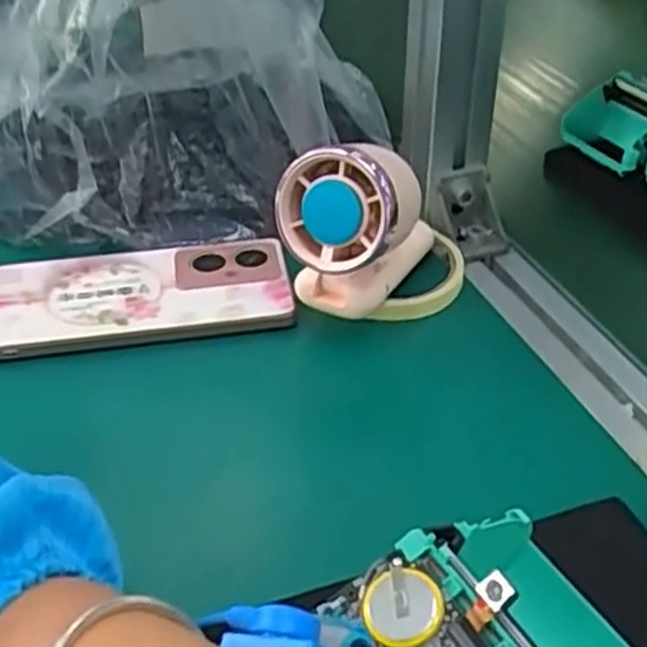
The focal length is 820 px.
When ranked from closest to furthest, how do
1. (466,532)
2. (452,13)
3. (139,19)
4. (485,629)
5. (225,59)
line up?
(485,629)
(466,532)
(452,13)
(139,19)
(225,59)

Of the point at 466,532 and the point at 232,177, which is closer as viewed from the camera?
the point at 466,532

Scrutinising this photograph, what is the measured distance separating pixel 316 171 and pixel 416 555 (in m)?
0.197

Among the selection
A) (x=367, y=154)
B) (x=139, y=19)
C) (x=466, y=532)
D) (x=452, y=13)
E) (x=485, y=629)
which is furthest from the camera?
(x=139, y=19)

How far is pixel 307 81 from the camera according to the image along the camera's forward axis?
1.505ft

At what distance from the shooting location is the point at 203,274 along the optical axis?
1.517 feet

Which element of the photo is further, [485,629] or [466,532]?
[466,532]

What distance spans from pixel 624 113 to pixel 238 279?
1.051 feet

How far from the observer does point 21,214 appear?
1.604 feet

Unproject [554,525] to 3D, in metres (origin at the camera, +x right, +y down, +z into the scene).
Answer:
(0.091, 0.080, 0.325)

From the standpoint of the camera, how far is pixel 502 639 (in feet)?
0.772

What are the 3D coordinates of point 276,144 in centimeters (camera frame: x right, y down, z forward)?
(-2.6, -10.1, 46.6)

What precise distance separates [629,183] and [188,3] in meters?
0.308

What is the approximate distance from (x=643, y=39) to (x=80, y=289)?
79.7 centimetres

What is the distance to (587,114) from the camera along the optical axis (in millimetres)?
593

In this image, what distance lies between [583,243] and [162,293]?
29.1 cm

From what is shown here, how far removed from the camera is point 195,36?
0.496 metres

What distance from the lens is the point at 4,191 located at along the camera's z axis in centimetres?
48.3

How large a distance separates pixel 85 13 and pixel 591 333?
0.317 metres

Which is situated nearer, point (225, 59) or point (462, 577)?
point (462, 577)

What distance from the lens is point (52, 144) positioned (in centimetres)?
49.8

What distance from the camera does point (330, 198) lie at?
390mm

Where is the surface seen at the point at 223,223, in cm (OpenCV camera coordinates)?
(-6.0, -6.0, 49.1)
